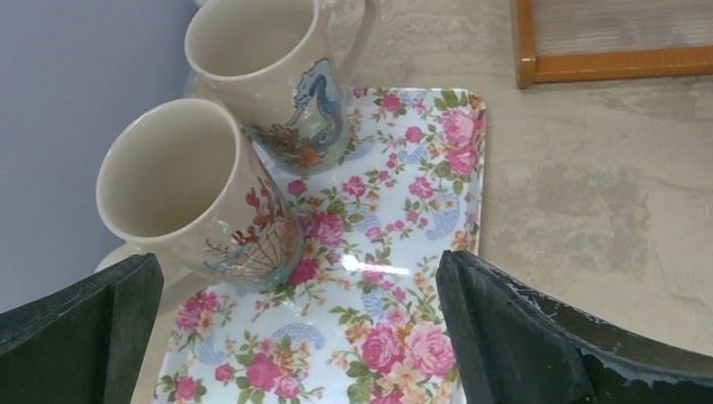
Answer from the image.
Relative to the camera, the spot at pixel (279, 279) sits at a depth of 358 mm.
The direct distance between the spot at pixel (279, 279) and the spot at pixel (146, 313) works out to 226 mm.
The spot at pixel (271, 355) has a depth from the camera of 349 mm.
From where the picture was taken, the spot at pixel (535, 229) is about 354 mm away.
